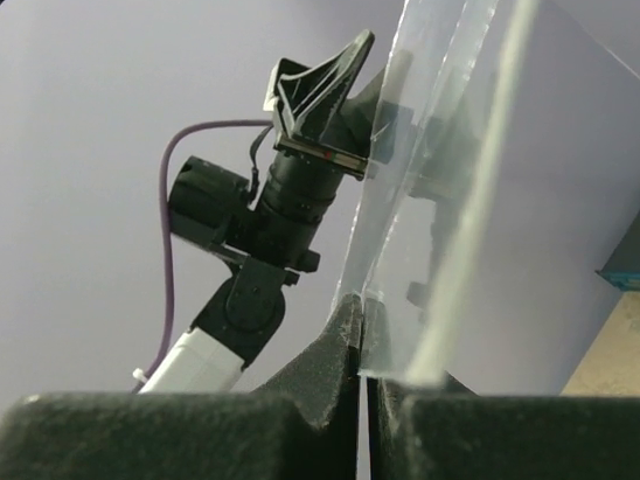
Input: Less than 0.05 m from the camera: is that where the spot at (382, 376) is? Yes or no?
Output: No
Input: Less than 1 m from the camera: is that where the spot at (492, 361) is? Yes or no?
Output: Yes
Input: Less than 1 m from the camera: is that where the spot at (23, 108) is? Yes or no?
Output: Yes
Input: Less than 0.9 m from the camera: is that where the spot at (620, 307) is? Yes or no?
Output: Yes
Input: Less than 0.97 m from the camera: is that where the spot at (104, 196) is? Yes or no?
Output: Yes
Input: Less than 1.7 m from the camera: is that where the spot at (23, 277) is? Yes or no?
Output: Yes
